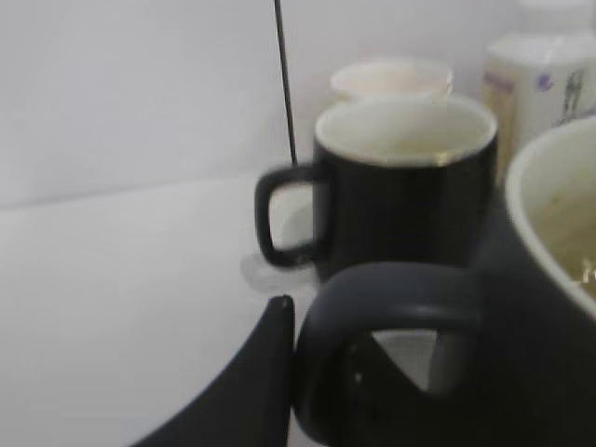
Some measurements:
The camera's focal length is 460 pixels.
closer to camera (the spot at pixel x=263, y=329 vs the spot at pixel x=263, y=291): spot at pixel x=263, y=329
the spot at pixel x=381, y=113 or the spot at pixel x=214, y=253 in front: spot at pixel x=381, y=113
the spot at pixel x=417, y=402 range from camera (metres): 0.073
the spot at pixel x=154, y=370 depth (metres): 0.207
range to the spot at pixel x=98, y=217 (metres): 0.326
